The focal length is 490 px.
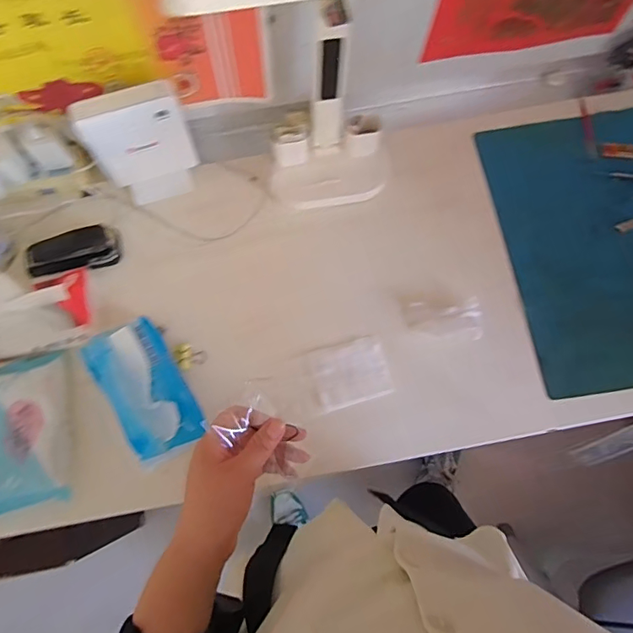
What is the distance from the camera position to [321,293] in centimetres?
68.2

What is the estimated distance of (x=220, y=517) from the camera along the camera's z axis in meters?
0.391

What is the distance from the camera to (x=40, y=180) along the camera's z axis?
64.4 cm

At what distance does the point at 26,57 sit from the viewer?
0.509 metres

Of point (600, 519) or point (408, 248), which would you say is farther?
point (600, 519)

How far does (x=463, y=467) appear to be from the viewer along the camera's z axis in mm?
1653

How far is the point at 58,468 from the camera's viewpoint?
542 mm

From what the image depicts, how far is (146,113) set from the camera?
560 millimetres

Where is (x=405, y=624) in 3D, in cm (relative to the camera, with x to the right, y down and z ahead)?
(4.8, 16.8, 27.4)

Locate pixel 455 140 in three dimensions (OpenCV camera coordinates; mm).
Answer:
(196, -251, 703)

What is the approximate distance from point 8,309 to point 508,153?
68.2 cm

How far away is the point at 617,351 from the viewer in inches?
24.89

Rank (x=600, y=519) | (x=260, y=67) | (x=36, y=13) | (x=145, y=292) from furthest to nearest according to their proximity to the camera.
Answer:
1. (x=600, y=519)
2. (x=145, y=292)
3. (x=260, y=67)
4. (x=36, y=13)

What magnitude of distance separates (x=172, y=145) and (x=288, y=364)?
0.328 meters

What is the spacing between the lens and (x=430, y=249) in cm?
66.6

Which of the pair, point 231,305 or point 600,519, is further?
point 600,519

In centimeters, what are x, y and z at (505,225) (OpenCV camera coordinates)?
(25.6, -12.4, 68.0)

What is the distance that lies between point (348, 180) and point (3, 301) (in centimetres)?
46.2

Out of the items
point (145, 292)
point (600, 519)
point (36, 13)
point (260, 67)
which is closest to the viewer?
point (36, 13)

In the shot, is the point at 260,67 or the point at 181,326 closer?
the point at 260,67

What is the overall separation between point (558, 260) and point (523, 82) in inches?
11.74

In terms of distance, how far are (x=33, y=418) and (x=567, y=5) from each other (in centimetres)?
81.5

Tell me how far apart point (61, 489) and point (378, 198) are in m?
0.532
